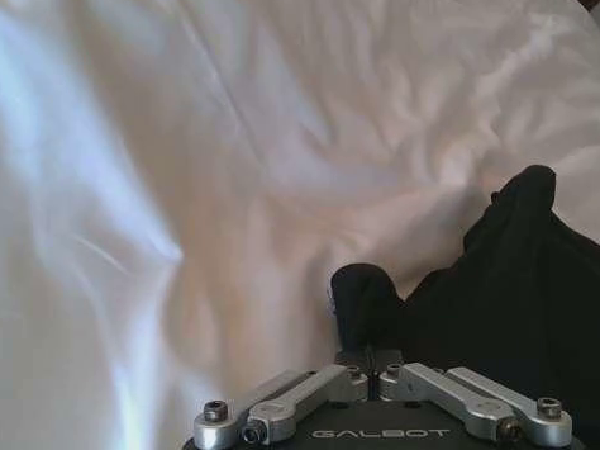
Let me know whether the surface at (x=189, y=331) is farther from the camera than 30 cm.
No.

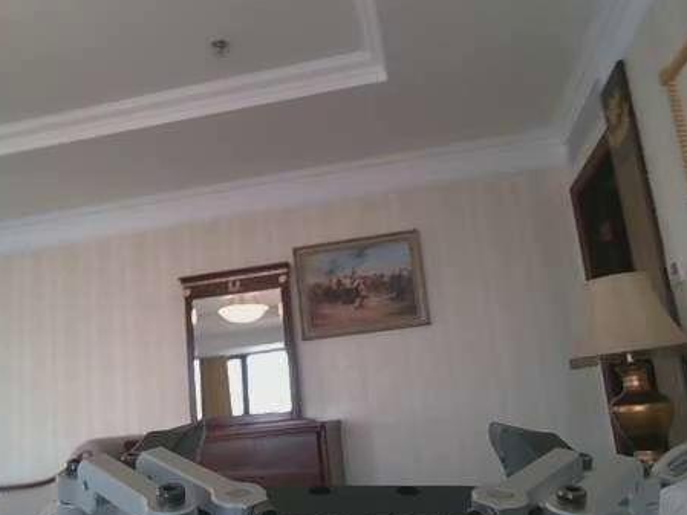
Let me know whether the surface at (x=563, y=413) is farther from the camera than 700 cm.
No.

